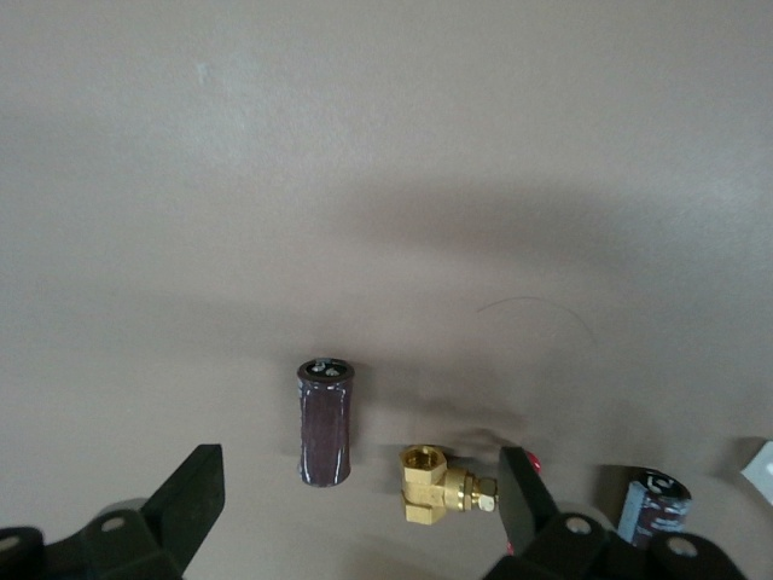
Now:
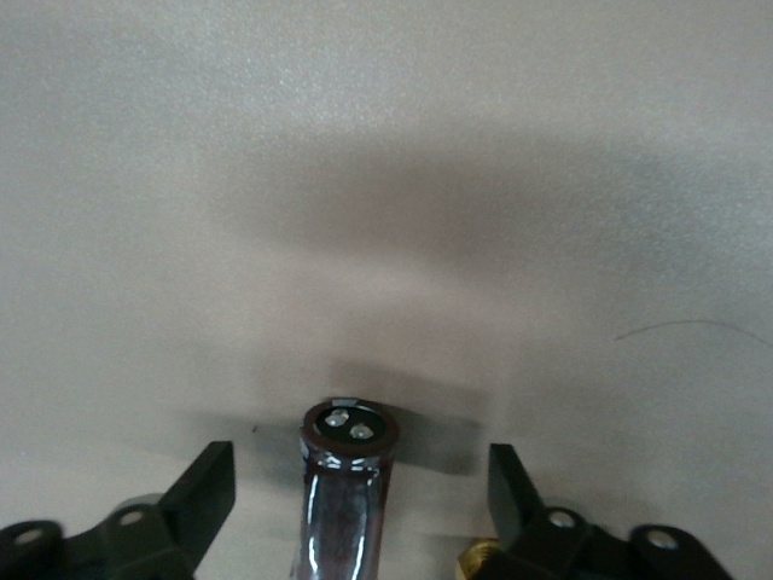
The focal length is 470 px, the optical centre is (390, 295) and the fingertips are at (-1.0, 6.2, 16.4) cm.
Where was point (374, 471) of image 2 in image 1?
[342, 391]
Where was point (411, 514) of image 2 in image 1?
[370, 431]
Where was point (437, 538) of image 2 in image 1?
[388, 447]
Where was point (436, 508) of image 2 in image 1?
[385, 426]
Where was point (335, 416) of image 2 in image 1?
[317, 366]
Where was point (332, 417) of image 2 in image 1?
[316, 367]
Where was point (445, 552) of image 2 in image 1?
[393, 456]
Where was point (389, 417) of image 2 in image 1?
[348, 365]
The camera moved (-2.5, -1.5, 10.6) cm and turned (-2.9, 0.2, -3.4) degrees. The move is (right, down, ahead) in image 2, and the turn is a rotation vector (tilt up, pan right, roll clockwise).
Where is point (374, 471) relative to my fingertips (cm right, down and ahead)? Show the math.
Same point in image 1: (342, 391)
Lens distortion: small
With the camera's turn undone = (342, 391) rotated by (2.9, -0.2, 3.4) degrees = (336, 363)
Parallax in y = 363 - 471 = -108 px
Pixels from centre = 363 - 295 = 68 px
Depth = (focal length × move down - pixels from centre × move ahead) / parallax = (470 × (-1.5) - 68 × 10.6) / (-108) = (-705 - 720.8) / (-108) = -1425.8 / (-108) = 13.2 cm
Right of the camera = (x - centre x) × depth / focal length = (374 - 390) × 13.2 / 470 = -0.4 cm
Down from the camera = (y - centre y) × depth / focal length = (471 - 295) × 13.2 / 470 = 4.9 cm
Offset = (right, down, depth) - fingertips = (-0.4, 4.9, 13.2) - (-1.0, 6.2, 16.4) = (0.6, -1.3, -3.2) cm
Between the fingers? maybe
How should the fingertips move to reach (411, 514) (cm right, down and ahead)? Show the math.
Same point in image 1: (370, 431)
Lens distortion: small
With the camera's turn undone = (370, 431) rotated by (2.9, -0.2, 3.4) degrees = (361, 404)
Parallax in y = 404 - 514 = -110 px
Pixels from centre = 404 - 295 = 109 px
Depth = (focal length × move down - pixels from centre × move ahead) / parallax = (470 × (-1.5) - 109 × 10.6) / (-110) = (-705 - 1155.4) / (-110) = -1860.4 / (-110) = 16.9 cm
Right of the camera = (x - centre x) × depth / focal length = (411 - 390) × 16.9 / 470 = 0.8 cm
Down from the camera = (y - centre y) × depth / focal length = (514 - 295) × 16.9 / 470 = 7.9 cm
Offset = (right, down, depth) - fingertips = (0.8, 7.9, 16.9) - (-1.0, 6.2, 16.4) = (1.8, 1.7, 0.5) cm
Between the fingers? maybe
